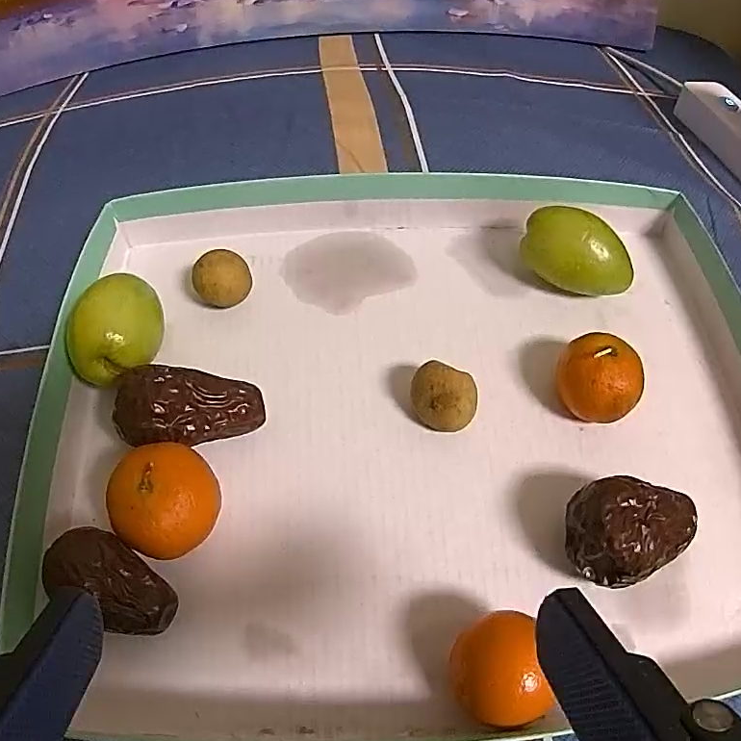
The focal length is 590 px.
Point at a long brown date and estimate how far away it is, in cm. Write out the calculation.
Pixel: (188, 405)
Edges: (114, 405), (264, 405)
Size in pixels = 264 - 114 = 150 px
True size ≈ 5.4 cm
Depth = focal length * true size / size in pixels = 590 * 5.4 / 150 = 21.2 cm
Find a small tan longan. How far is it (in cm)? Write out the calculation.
Pixel: (221, 278)
Edges: (190, 278), (252, 278)
Size in pixels = 252 - 190 = 62 px
True size ≈ 2.6 cm
Depth = focal length * true size / size in pixels = 590 * 2.6 / 62 = 24.7 cm
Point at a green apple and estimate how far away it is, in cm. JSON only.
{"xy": [114, 328], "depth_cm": 20.9}
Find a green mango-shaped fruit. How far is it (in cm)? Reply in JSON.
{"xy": [574, 251], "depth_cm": 22.2}
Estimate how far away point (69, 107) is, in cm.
35.8
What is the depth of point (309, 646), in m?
0.184
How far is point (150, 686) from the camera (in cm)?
18.0
